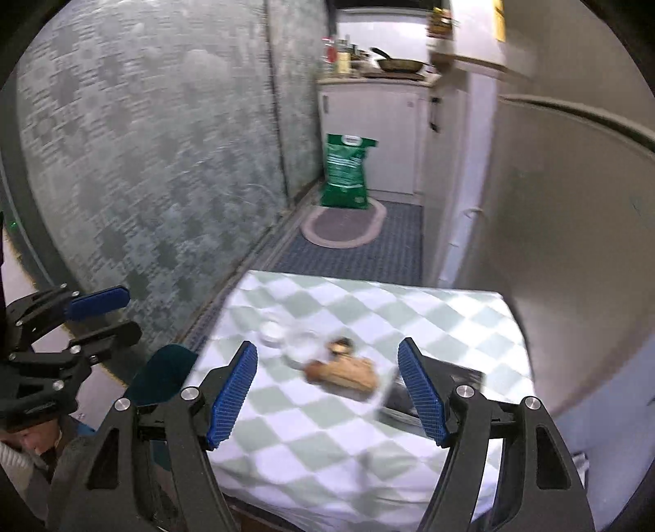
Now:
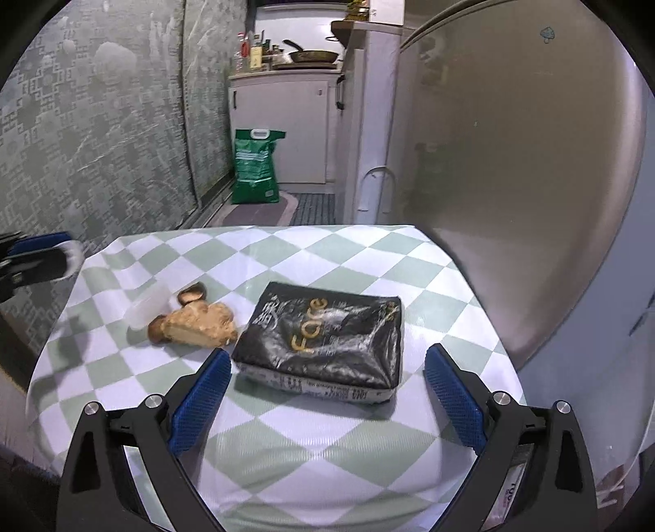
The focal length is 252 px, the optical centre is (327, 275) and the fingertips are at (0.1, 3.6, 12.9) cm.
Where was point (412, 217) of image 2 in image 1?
[499, 265]
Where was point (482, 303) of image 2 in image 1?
[534, 376]
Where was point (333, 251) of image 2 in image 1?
[441, 318]
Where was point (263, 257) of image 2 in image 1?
[391, 318]
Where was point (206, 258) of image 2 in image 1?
[345, 313]
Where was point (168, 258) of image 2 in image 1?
[309, 306]
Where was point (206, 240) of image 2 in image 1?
[343, 294]
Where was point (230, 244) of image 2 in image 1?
[365, 303]
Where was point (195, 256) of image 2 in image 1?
[335, 309]
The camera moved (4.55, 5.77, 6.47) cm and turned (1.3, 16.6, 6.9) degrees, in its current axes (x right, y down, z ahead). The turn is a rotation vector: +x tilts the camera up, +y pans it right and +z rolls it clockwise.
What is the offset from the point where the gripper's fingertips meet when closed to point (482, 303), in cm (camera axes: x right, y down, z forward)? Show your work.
Same point in image 1: (534, 376)
Lens distortion: too large to triangulate
Depth by eye ≈ 14.1 cm
Right of the camera ≈ 10.1 cm
Down from the camera ≈ 1.8 cm
From the fingertips = (right, down, depth) - fingertips = (10.1, 1.8, 14.1) - (0.1, 3.6, 12.9) = (10.0, -1.8, 1.2) cm
If I closed now, would that point be between the fingertips? no
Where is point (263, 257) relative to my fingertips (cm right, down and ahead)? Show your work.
Same point in image 1: (391, 318)
Lens distortion: small
With the camera's turn undone = (391, 318) rotated by (-1.3, -16.6, -6.9) degrees = (322, 319)
Parallax in y = 319 - 257 = 62 px
Pixels from centre = 319 - 275 = 44 px
Depth = (focal length · move down - pixels from centre · move ahead) / parallax = (252 · 5.77 - 44 · 6.47) / 62 = (1454.04 - 284.68) / 62 = 1169.36 / 62 = 18.9 cm
Right of the camera = (x - centre x) · depth / focal length = (263 - 327) · 18.9 / 252 = -4.8 cm
Down from the camera = (y - centre y) · depth / focal length = (257 - 275) · 18.9 / 252 = -1.3 cm
From the fingertips = (right, down, depth) - fingertips = (-4.8, -1.3, 18.9) - (0.1, 3.6, 12.9) = (-4.9, -4.9, 6.0) cm
If I closed now, would that point be between the fingertips? no
